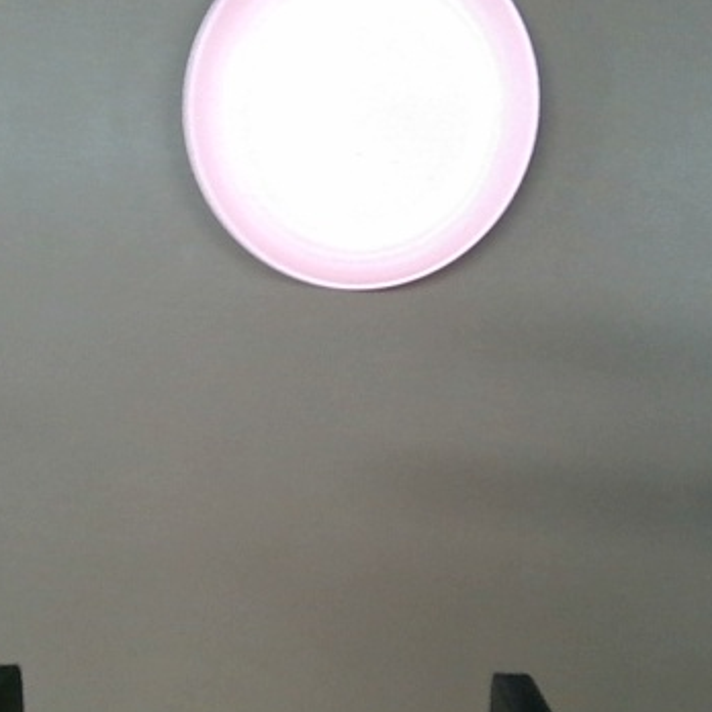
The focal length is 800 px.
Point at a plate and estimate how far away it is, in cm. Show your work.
Position in the image: (363, 80)
Edge pixels: (185, 103), (537, 103)
Apparent size = 537 - 185 = 352 px
Physical size ≈ 19.9 cm
Depth = focal length × physical size / apparent size = 800 × 19.9 / 352 = 45.2 cm
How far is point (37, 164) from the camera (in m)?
0.487
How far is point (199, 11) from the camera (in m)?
0.461
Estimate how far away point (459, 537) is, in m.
0.527
